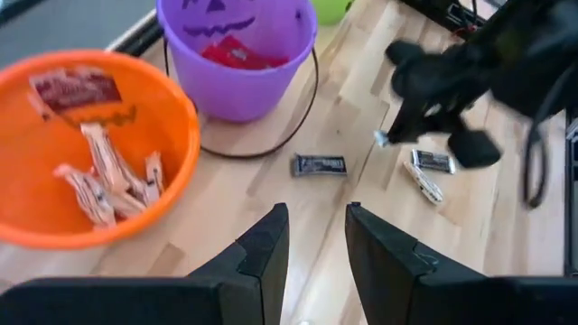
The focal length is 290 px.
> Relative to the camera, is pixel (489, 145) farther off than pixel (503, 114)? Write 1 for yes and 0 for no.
0
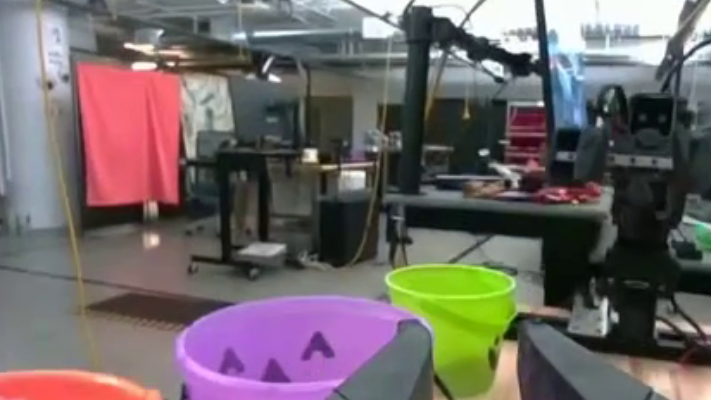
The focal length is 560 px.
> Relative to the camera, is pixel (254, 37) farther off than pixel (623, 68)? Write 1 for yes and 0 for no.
1
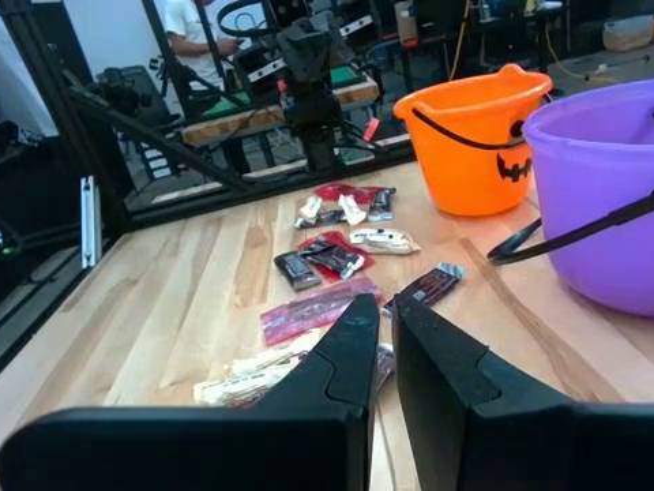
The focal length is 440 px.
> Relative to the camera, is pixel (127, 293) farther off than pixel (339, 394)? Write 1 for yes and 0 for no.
1
